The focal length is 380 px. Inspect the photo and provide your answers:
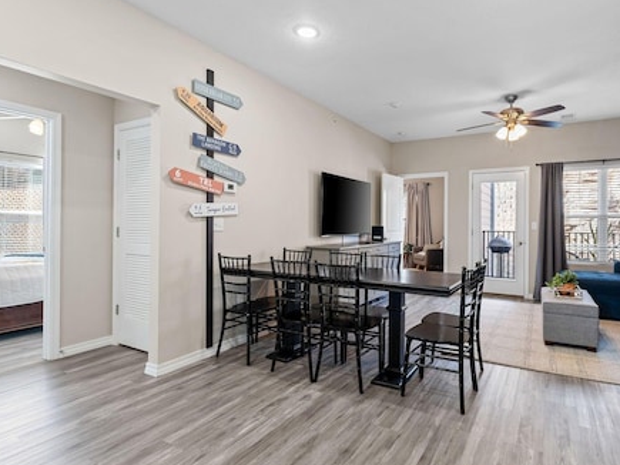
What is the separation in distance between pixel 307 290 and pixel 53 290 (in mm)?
2266

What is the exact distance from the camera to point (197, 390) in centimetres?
290

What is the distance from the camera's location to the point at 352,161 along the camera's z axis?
19.0 feet

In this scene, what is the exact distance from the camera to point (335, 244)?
5.20 metres

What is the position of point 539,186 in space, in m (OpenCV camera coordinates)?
(3.67, -0.74, 5.61)

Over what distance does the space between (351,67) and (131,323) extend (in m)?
3.33

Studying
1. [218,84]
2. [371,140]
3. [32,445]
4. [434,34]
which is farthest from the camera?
[371,140]

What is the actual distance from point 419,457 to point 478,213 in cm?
505

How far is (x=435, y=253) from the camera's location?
26.8 feet

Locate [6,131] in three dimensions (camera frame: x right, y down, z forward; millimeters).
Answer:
(-4029, -1368, 5522)

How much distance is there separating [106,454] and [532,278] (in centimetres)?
589

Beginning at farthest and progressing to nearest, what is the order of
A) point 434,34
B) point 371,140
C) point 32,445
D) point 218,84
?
point 371,140 → point 218,84 → point 434,34 → point 32,445

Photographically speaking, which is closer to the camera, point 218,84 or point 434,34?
point 434,34

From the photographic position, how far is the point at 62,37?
2.53 m

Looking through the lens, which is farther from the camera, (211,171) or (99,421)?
(211,171)

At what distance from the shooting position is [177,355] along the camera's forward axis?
10.9ft

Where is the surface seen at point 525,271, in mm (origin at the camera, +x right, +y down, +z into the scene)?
(3507, 630, 5782)

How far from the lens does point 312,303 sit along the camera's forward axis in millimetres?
3425

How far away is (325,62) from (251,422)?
125 inches

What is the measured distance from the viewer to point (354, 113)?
5338mm

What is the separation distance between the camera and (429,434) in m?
2.18

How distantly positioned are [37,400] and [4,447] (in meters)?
0.59

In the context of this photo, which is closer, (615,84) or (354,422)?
(354,422)
